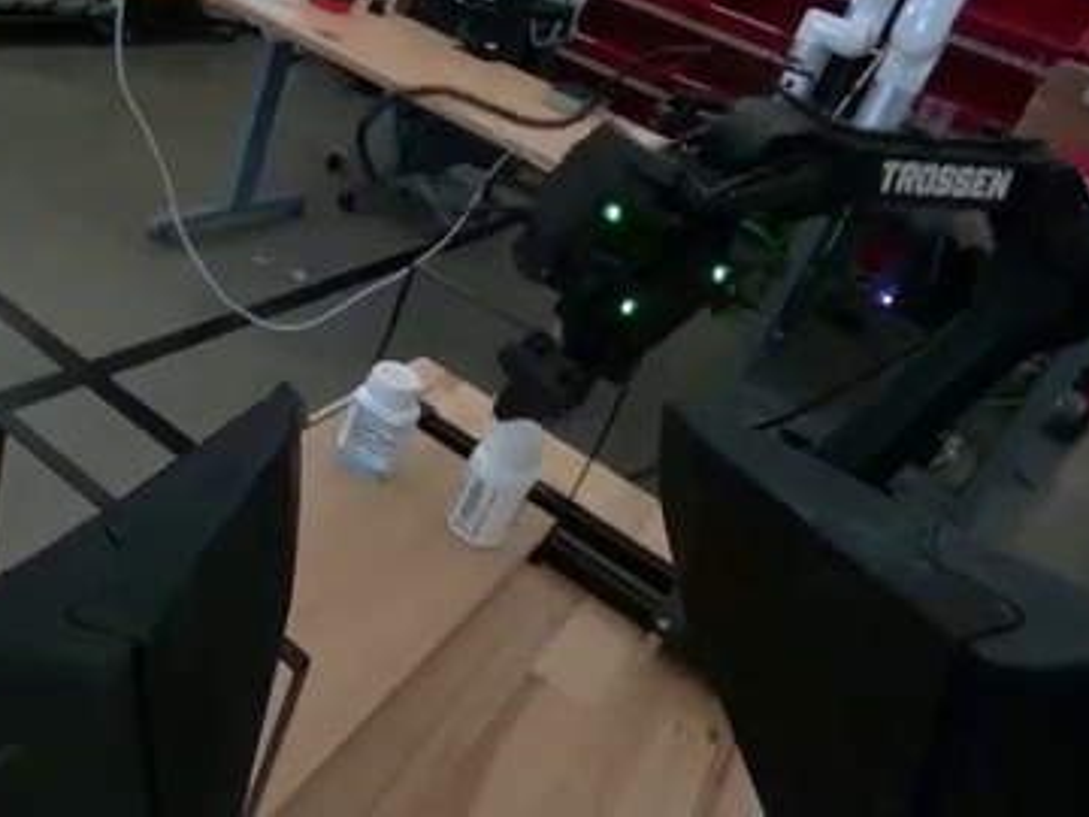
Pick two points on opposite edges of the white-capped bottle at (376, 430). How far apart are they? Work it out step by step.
Actual size: about 9.0 cm
Opposite edges: (361, 473), (401, 365)
Size in pixels = sqrt((401 - 361)^2 + (473 - 365)^2) = 115 px
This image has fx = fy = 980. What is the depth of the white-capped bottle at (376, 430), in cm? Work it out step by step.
Depth = focal length * actual size / size in pixels = 980 * 9.0 / 115 = 76.7 cm
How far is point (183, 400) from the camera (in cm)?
233.5
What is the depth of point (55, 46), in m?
4.336
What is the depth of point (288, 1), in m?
2.886
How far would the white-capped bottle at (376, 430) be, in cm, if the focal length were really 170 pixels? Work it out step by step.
Depth = focal length * actual size / size in pixels = 170 * 9.0 / 115 = 13.3 cm
